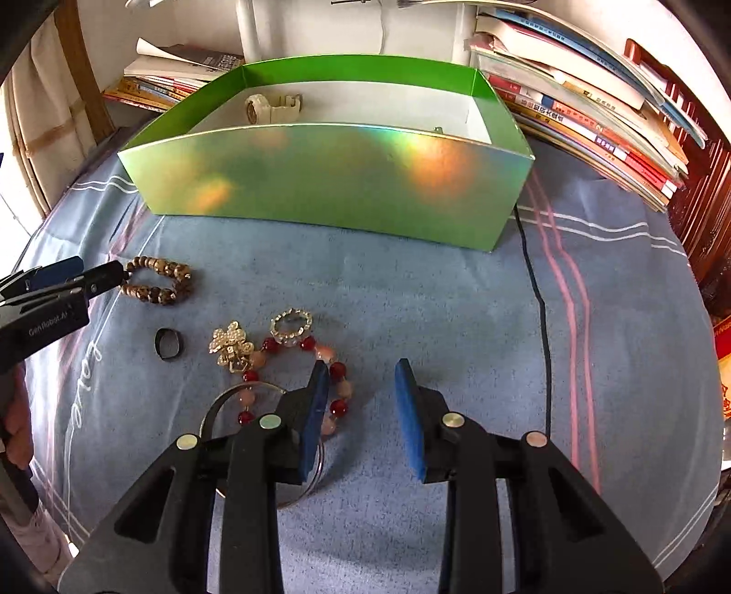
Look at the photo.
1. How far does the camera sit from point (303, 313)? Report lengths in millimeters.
143mm.
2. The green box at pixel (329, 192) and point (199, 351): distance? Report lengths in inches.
4.5in.
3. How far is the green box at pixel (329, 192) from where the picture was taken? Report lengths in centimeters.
14.8cm.
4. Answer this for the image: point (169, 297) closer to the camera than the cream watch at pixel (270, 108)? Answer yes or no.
Yes.
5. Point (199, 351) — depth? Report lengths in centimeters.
13.3cm.
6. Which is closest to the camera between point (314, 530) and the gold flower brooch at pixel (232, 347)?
Point (314, 530).
